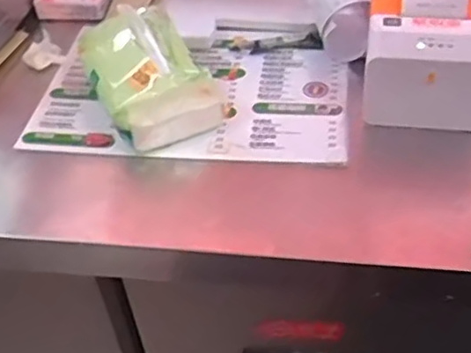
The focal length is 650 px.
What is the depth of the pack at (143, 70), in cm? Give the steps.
Edges: (117, 7), (208, 131)
Physical span: about 14.2 cm
Apparent span = sqrt((208 - 117)^2 + (131 - 7)^2) = 154 px
Distance from the camera = focal length * physical span / apparent span = 650 * 14.2 / 154 = 59.9 cm
